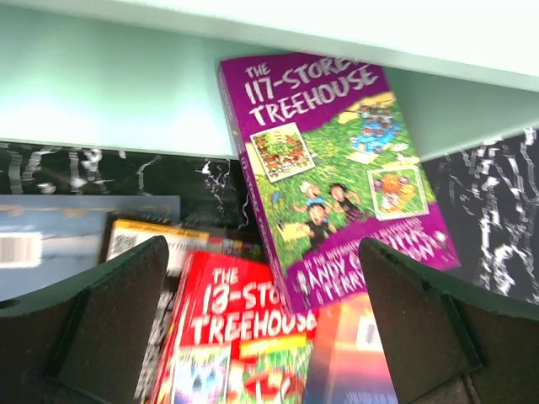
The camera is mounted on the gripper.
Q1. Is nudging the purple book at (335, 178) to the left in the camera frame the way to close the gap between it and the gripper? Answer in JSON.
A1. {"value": "yes"}

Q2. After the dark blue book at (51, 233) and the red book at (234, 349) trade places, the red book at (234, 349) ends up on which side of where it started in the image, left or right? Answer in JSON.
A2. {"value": "left"}

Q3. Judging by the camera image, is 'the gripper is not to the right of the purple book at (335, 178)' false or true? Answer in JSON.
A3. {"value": "true"}

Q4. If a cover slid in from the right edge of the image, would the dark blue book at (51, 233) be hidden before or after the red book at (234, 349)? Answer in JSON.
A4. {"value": "after"}

